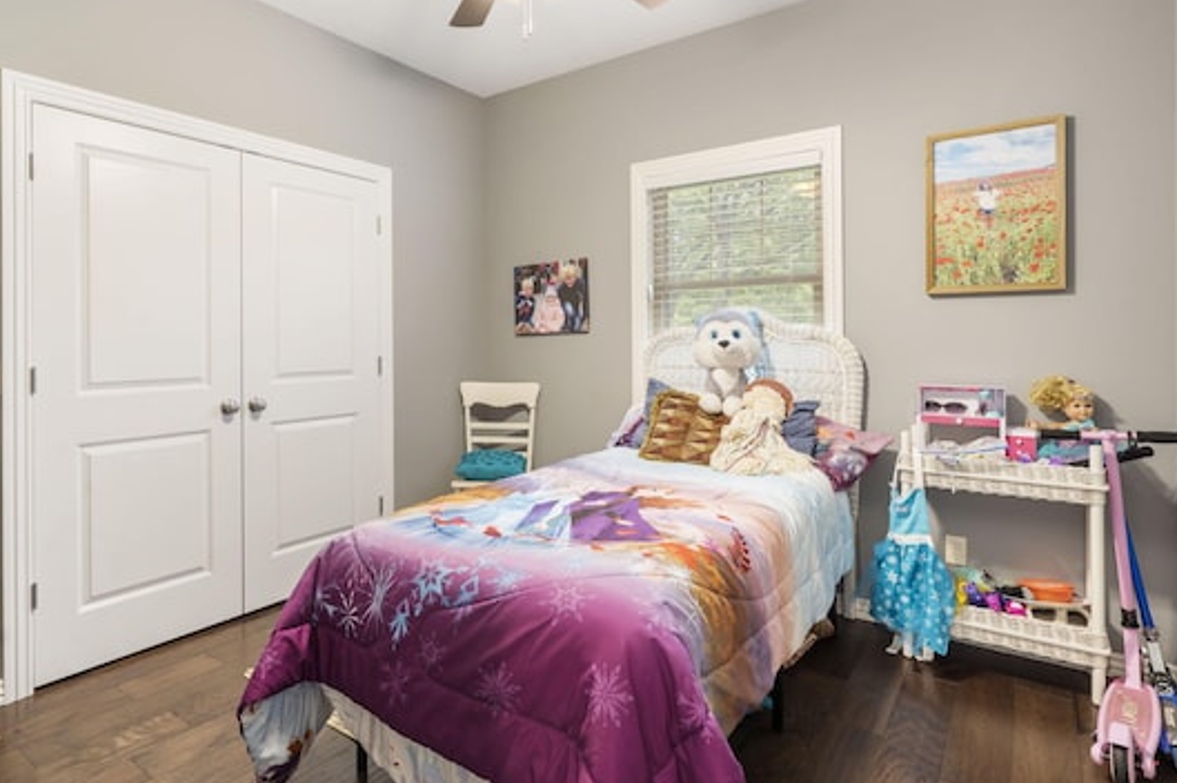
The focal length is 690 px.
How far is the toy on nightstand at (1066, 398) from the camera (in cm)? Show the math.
Edge pixels: (1028, 402), (1096, 402)
Real span ~ 24.6 cm
Span in pixels = 1096 - 1028 = 68 px
Depth = focal length * real span / span in pixels = 690 * 24.6 / 68 = 249.6 cm
